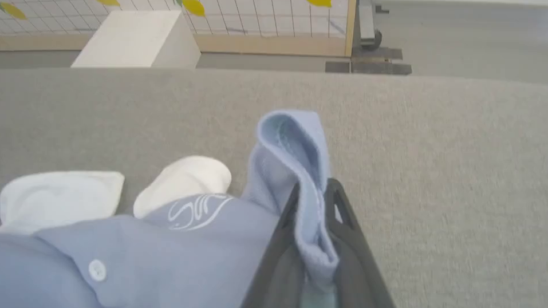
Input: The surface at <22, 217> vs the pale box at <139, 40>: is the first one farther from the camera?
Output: Nope
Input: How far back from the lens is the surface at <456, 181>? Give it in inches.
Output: Approximately 8.8in
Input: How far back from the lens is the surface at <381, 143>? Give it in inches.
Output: Approximately 10.0in
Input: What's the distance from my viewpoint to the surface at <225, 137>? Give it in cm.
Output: Approximately 28.2cm
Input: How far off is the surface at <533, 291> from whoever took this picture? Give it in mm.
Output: Approximately 175mm
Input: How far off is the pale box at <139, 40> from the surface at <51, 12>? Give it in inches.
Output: Approximately 14.5in
